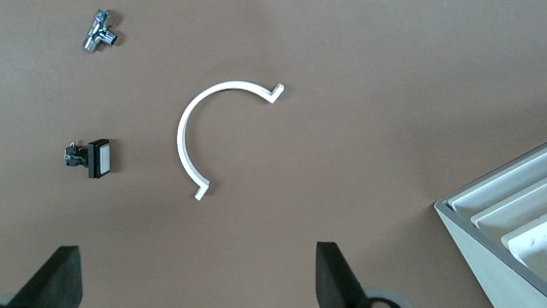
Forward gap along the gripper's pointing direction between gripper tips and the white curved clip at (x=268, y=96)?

381 mm

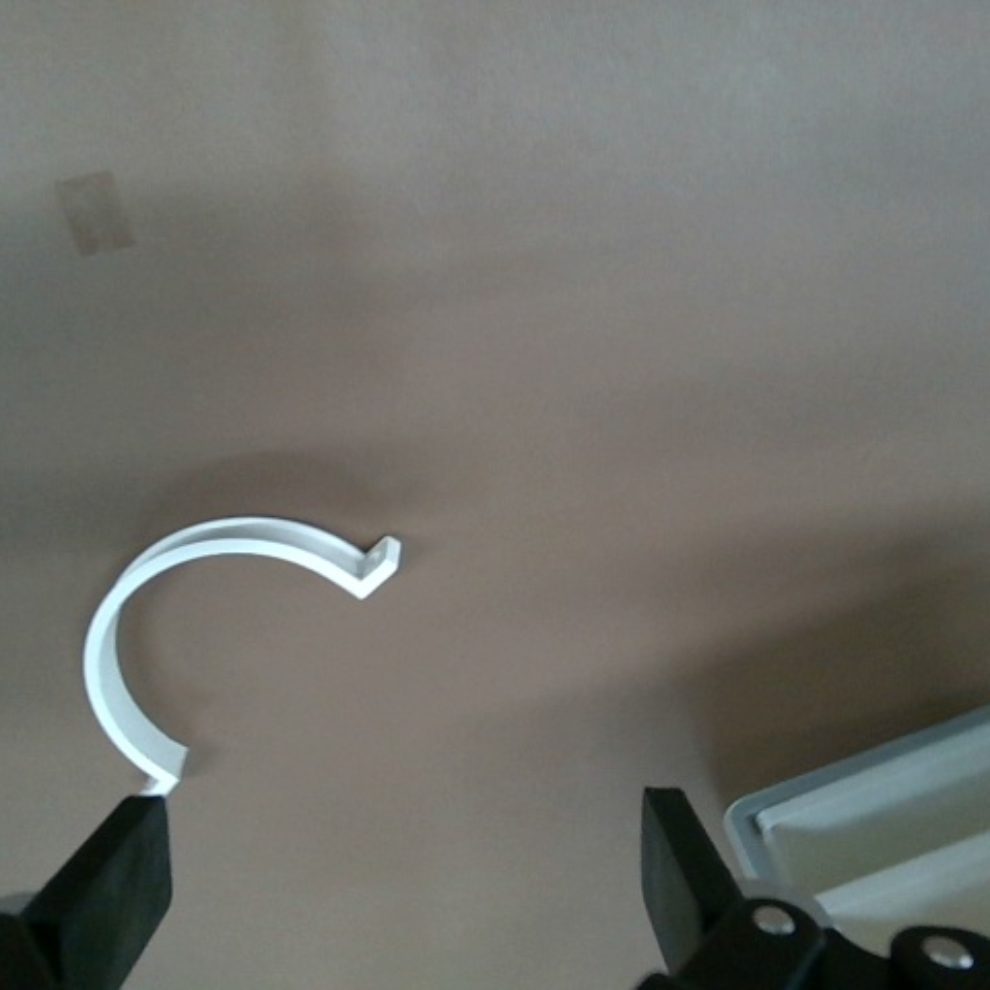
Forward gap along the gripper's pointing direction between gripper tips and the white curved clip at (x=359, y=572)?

221 mm

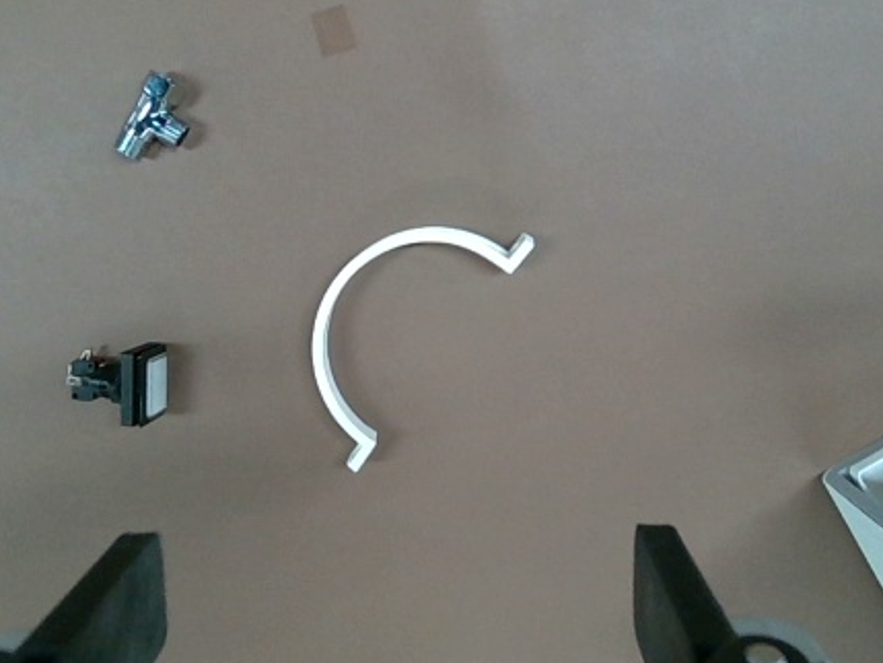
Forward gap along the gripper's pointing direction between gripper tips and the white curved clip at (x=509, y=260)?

370 mm

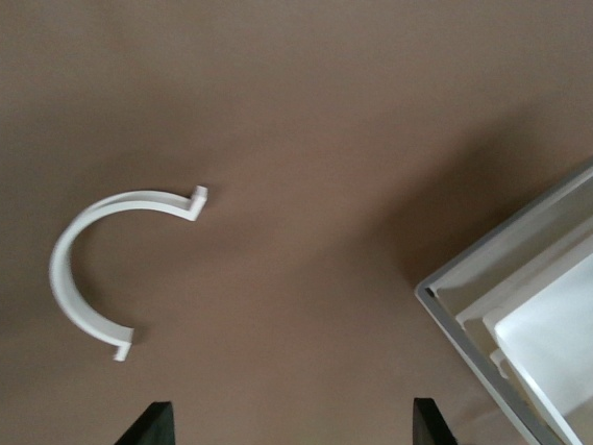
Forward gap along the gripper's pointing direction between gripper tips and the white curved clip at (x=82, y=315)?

212 mm

